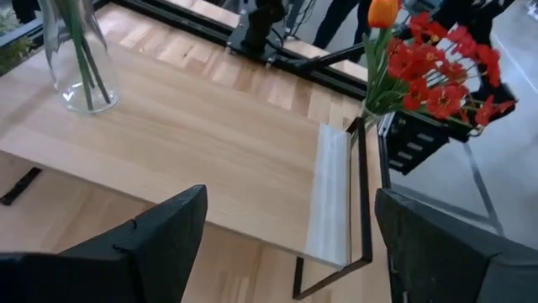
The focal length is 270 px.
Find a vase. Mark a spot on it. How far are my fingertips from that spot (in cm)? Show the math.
Where the fingertips would meet: at (295, 201), depth: about 11.0 cm
Vase: at (85, 75), depth: about 26.8 cm
Ahead = object depth - fingertip depth = 26.8 - 11.0 = 15.8 cm
Right of the fingertips: about -19.4 cm
Down from the fingertips: about -9.7 cm
Distance = sqrt(ahead^2 + right^2 + down^2) = sqrt(15.8^2 + (-19.4)^2 + (-9.7)^2) = 26.8 cm
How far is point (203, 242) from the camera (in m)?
0.385
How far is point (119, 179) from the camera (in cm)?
25.5
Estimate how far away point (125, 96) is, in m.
0.308
